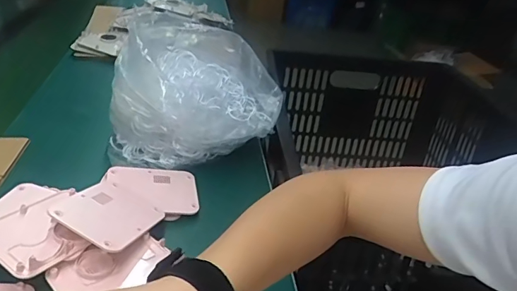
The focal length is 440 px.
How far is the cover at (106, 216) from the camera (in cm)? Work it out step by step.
Opposite edges: (49, 209), (164, 215)
Real span ≈ 14.0 cm
Span in pixels = √((164 - 49)² + (215 - 209)²) = 115 px
Distance from the camera = focal length · real span / span in pixels = 440 · 14.0 / 115 = 53.6 cm
